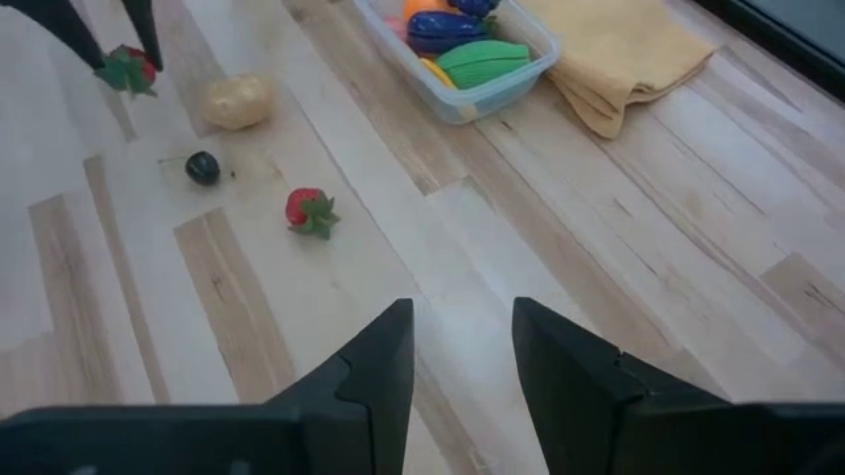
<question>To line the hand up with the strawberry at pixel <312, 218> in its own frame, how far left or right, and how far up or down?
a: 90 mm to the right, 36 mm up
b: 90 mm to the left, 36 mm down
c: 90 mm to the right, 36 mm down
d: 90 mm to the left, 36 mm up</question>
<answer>b</answer>
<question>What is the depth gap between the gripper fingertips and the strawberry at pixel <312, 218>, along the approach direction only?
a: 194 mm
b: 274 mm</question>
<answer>a</answer>
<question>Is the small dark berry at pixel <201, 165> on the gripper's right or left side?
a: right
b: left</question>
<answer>b</answer>
